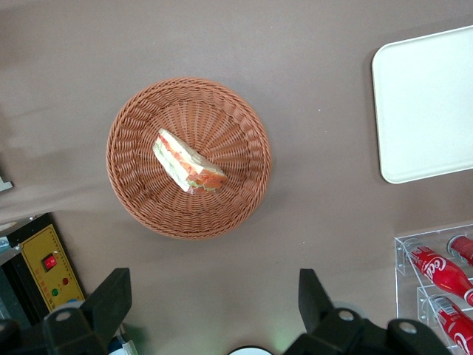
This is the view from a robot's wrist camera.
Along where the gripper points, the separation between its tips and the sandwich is 30.0 centimeters.
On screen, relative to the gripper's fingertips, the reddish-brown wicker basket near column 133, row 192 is higher.
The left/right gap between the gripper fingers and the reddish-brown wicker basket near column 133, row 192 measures 18.4 centimeters to the left.
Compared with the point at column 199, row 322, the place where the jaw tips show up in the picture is higher.
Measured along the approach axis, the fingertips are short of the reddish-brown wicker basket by 37.9 centimeters.
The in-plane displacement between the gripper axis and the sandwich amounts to 6.4 centimeters to the left and 3.1 centimeters up.
